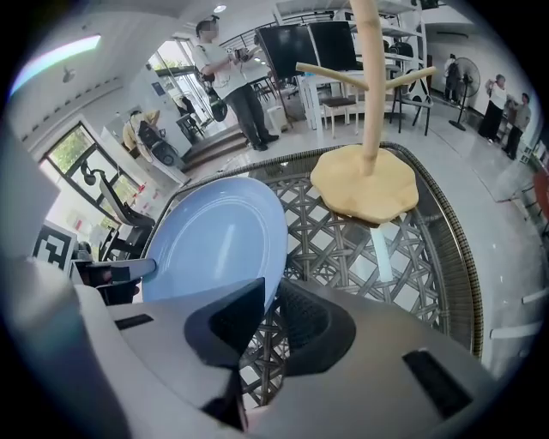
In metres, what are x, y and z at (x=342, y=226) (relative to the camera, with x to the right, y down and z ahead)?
(0.085, 0.013, 0.151)

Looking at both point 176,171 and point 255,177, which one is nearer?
point 255,177

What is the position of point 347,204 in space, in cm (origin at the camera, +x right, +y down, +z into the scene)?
(8.8, -1.5, 14.4)

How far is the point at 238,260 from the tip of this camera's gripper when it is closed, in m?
0.056

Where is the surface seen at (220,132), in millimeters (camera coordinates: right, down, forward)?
(-1218, -1898, 2488)

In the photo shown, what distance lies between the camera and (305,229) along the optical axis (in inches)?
6.54

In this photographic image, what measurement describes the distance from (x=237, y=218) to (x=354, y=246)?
150 mm

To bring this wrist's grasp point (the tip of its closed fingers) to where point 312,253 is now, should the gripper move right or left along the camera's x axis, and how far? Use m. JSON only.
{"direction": "right", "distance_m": 0.052}

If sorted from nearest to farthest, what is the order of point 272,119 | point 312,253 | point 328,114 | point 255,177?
point 312,253 < point 255,177 < point 328,114 < point 272,119

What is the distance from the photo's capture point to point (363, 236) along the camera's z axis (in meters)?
0.135

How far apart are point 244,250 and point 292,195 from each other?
0.369 feet

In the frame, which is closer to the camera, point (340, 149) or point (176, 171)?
point (340, 149)

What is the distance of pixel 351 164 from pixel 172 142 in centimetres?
352.8

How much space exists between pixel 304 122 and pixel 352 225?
7.923 feet

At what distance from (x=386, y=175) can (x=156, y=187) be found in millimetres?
3084

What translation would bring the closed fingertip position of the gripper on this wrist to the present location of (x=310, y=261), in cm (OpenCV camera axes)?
(4.9, -0.1, 3.6)

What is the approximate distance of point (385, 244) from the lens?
0.120 m

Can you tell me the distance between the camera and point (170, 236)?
18.5 cm

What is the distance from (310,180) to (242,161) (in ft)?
5.799

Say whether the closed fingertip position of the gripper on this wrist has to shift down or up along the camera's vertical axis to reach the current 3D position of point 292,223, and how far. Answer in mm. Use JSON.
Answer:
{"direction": "up", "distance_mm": 44}

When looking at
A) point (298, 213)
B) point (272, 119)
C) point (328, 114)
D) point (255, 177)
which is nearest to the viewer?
point (298, 213)

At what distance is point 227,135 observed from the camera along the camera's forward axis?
2.197 metres

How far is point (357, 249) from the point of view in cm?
13.1

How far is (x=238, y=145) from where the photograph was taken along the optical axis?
78.31 inches

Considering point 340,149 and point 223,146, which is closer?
point 340,149

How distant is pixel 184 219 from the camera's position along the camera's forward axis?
0.197m

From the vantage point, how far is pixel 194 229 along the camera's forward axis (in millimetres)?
188
